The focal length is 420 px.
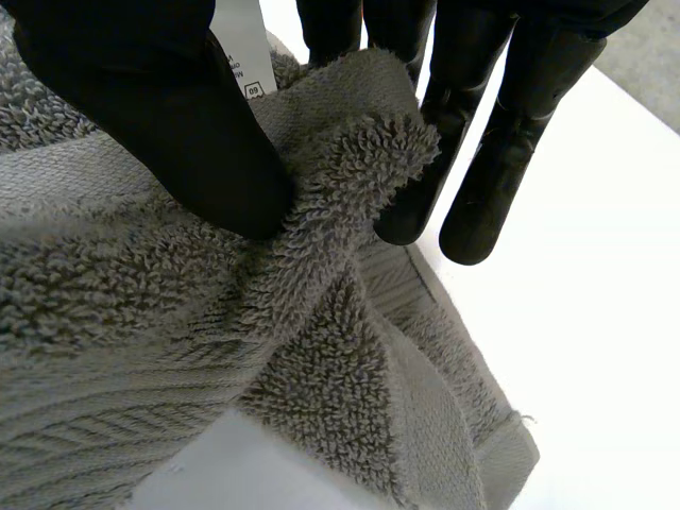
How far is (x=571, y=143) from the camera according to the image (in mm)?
424

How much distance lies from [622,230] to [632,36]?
1.036ft

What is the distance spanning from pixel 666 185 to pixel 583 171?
120 mm

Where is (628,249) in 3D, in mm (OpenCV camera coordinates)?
(269, -2, 382)

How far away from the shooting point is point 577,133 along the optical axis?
0.437 m

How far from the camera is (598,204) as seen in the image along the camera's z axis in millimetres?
396

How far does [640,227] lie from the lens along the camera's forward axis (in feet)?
1.315

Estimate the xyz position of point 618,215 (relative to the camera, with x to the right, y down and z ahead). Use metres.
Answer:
(0.272, -0.035, 0.399)

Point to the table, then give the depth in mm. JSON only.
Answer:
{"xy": [595, 298], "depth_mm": 344}

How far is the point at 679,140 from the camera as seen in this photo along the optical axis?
518 millimetres

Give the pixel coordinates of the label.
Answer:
(241, 44)

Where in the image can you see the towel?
(129, 319)

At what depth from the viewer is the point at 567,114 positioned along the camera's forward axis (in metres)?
0.448

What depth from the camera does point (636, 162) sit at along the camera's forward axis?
1.490 ft

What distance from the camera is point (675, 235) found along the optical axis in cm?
41.2
